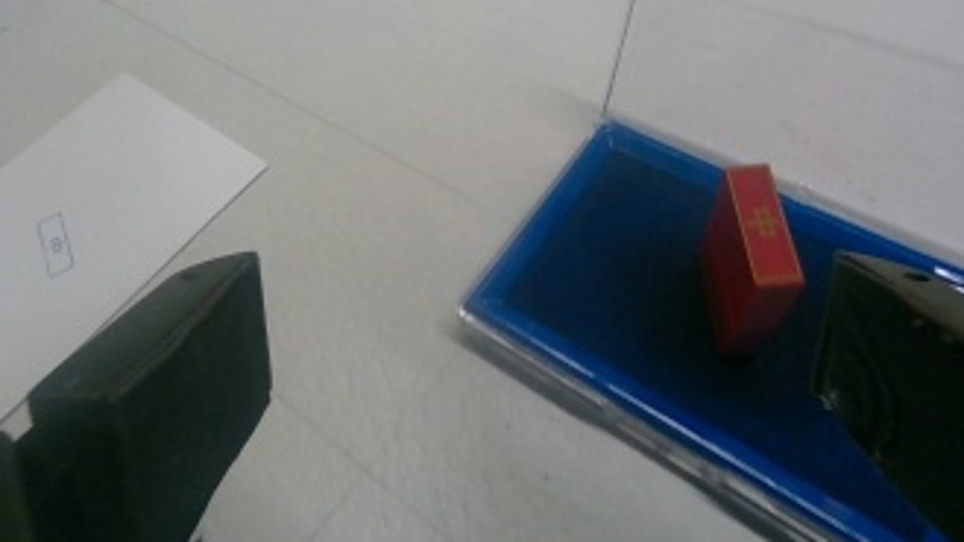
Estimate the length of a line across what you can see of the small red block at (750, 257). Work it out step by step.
True size ~ 4.3 cm
Edge pixels: (735, 165), (764, 338)
Size in pixels = sqrt((764 - 735)**2 + (338 - 165)**2) = 175 px
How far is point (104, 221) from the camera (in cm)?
24.7
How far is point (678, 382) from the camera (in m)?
0.169
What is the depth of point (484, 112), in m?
0.249
